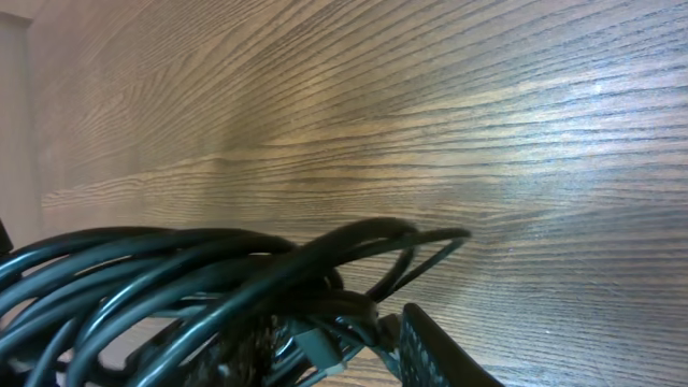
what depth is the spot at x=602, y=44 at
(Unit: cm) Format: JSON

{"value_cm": 17.5}

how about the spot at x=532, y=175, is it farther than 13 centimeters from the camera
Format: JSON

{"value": true}

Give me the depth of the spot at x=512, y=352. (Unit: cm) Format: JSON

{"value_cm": 20.8}

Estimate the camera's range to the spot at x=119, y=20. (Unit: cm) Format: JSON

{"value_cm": 50.4}

